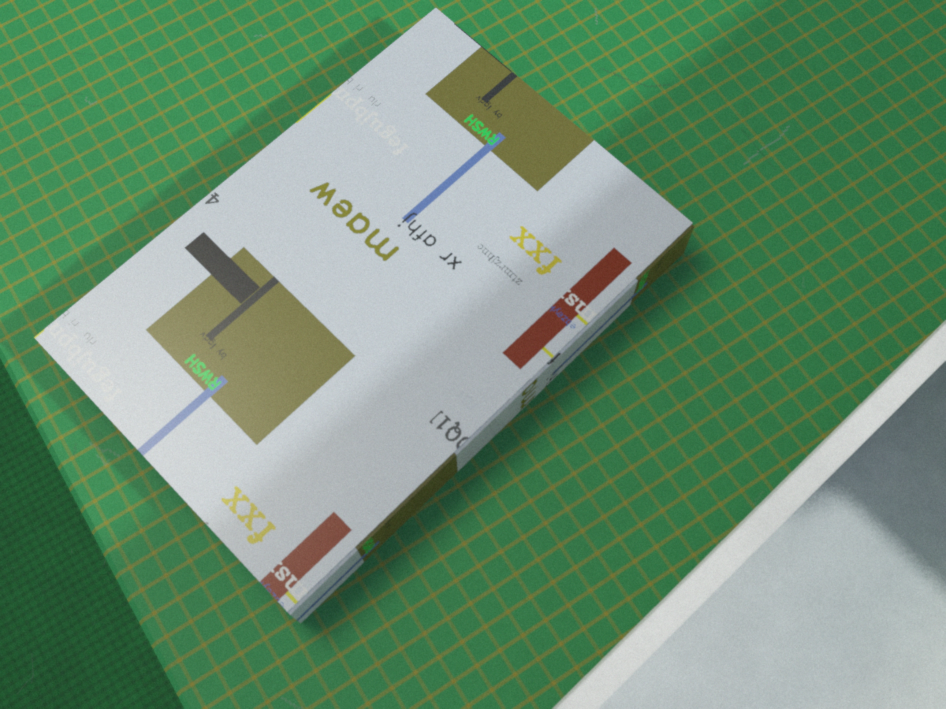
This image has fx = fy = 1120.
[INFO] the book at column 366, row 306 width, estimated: 12 cm.
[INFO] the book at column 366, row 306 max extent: 18 cm.
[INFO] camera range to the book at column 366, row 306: 36 cm.
